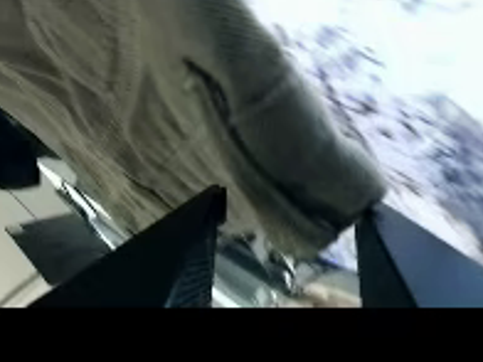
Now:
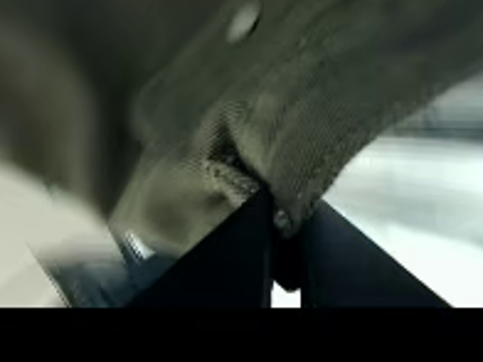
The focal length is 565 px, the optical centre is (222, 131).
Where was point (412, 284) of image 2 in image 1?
on the gripper
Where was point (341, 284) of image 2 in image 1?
on the gripper
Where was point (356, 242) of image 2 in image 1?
on the gripper
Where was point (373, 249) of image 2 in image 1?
on the gripper
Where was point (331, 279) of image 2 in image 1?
on the gripper
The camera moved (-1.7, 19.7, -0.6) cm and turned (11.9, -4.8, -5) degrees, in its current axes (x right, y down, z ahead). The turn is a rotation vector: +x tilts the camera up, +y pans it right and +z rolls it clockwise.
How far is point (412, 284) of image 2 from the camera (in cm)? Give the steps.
Match in image 1: it moves with the camera, so can't triangulate
Depth: about 10.5 cm
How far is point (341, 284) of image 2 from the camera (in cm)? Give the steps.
Match in image 1: it moves with the camera, so can't triangulate
Depth: about 10.8 cm
